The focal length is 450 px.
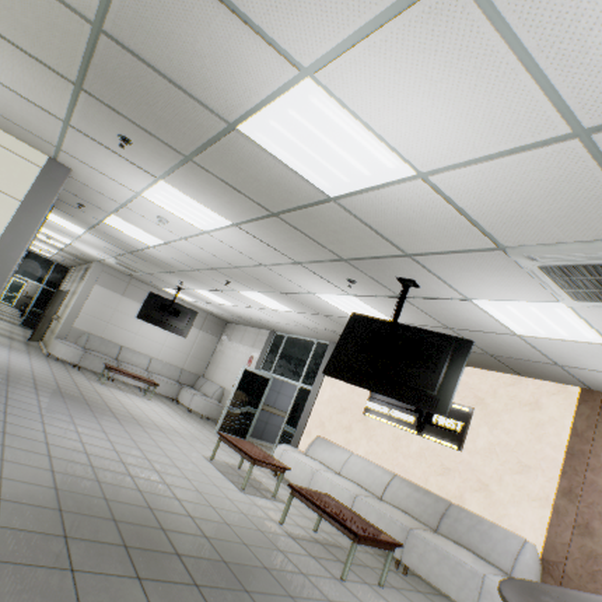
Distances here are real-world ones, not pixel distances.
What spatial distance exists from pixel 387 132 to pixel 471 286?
7.42 feet

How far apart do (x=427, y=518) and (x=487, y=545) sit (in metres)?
1.03

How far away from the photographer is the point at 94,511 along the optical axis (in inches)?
173

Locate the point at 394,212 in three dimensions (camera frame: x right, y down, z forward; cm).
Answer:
(74, -71, 352)

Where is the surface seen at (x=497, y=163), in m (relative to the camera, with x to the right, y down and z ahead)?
(1.12, -0.79, 2.48)

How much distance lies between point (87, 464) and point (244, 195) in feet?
12.7

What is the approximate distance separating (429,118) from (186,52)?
58.5 inches

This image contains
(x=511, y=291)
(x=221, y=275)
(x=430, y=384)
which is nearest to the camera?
(x=511, y=291)

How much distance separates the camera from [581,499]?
579cm

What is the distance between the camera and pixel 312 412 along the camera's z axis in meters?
10.8

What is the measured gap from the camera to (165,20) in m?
2.44

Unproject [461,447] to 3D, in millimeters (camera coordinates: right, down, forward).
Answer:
(2634, 2382, 7370)

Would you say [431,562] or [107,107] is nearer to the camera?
[107,107]

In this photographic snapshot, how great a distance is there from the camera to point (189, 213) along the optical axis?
5716 mm

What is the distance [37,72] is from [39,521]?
3.67m

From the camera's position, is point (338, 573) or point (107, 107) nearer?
point (107, 107)

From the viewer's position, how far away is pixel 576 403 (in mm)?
6306

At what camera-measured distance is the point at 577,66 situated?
5.71 feet

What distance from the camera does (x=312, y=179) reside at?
11.6 feet

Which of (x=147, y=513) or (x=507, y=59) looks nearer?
(x=507, y=59)

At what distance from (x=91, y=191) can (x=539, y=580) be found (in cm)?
800

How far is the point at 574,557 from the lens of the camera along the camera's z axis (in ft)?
18.4

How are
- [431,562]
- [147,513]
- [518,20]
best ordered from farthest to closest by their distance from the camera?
1. [431,562]
2. [147,513]
3. [518,20]
